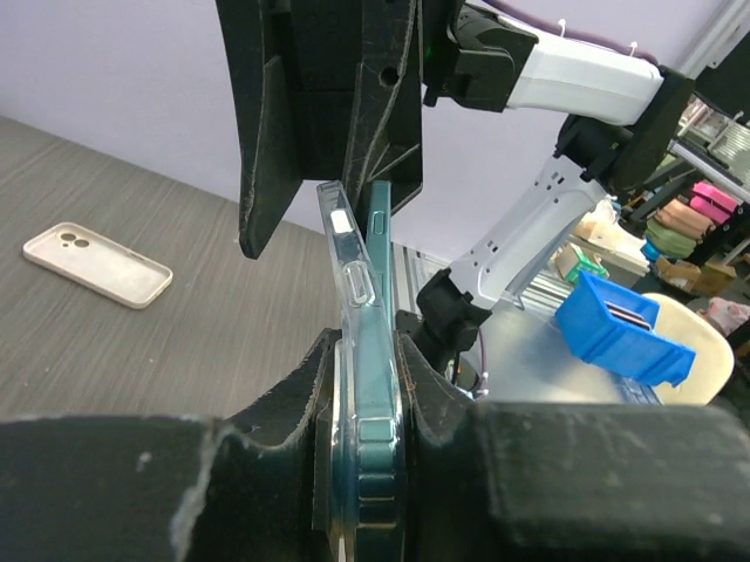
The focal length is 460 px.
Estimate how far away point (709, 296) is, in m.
3.933
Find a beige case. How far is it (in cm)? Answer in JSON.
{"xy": [72, 251], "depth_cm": 54.6}
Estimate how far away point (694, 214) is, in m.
3.994
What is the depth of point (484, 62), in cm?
30.0
